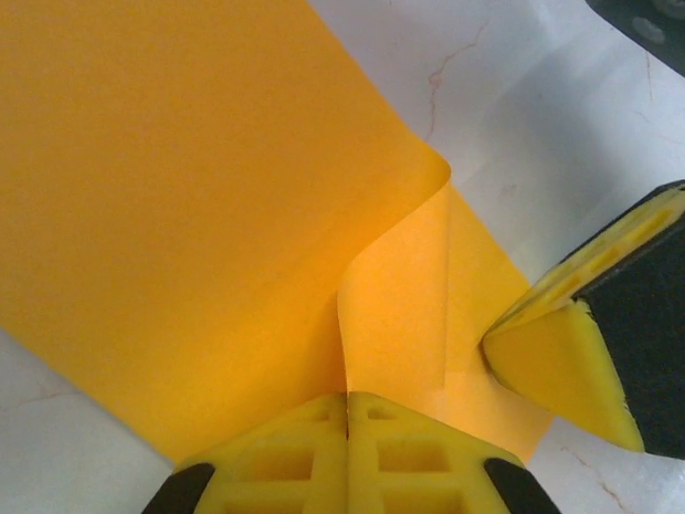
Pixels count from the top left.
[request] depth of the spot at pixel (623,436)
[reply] Roughly 92 mm
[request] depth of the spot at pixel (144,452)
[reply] Roughly 89 mm
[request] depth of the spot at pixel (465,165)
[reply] Roughly 128 mm
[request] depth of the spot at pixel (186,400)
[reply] Roughly 93 mm
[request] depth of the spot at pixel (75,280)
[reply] Roughly 86 mm
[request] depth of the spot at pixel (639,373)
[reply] Roughly 89 mm
